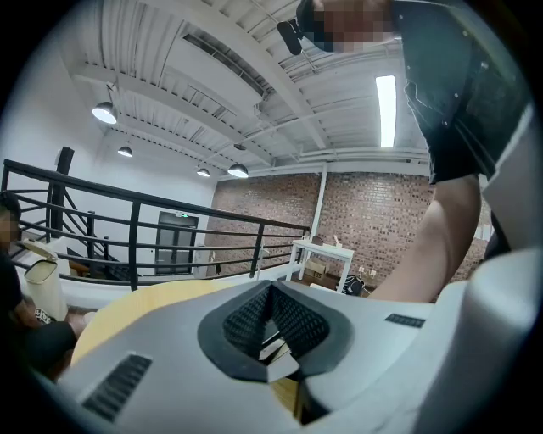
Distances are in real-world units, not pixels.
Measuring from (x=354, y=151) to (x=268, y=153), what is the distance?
10.068 feet

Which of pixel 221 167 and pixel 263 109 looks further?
pixel 221 167

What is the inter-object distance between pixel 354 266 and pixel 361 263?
8.66 inches

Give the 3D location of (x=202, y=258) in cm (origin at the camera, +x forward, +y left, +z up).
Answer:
(692.2, 424.7, -252.1)

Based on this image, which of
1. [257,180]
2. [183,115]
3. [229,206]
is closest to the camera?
[183,115]

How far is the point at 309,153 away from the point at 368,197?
79.95 inches

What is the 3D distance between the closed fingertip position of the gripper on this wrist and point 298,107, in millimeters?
2769

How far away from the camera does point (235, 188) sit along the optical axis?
6417mm

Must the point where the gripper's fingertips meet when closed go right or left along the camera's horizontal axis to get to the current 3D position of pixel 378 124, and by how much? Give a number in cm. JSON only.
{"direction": "right", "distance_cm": 233.3}

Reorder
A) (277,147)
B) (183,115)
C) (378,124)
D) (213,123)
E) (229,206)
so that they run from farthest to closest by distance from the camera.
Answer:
(229,206), (277,147), (213,123), (183,115), (378,124)

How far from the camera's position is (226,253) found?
613.4 cm

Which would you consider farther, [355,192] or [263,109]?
[355,192]

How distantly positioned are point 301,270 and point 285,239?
4.405ft

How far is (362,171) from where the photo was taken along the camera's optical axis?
3.014 meters

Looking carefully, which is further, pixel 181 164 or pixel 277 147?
pixel 181 164

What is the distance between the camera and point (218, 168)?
7.387 m

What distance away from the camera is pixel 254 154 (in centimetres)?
426.6

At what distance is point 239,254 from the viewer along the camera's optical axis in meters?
5.525

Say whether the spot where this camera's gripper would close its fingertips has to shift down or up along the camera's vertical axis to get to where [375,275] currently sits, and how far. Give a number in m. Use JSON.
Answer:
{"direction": "down", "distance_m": 1.419}

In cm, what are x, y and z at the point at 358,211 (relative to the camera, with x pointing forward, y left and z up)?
(302.4, -226.2, 15.1)

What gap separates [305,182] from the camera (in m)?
4.105

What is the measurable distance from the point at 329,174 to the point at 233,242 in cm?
494.2

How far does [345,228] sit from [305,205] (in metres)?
1.440

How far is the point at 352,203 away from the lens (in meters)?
3.134

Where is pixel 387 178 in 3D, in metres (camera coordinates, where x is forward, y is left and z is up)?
(2.613, -2.985, 1.016)

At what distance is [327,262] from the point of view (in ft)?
10.990

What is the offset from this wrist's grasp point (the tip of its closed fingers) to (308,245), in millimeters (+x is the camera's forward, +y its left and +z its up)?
(2091, -621, -451)
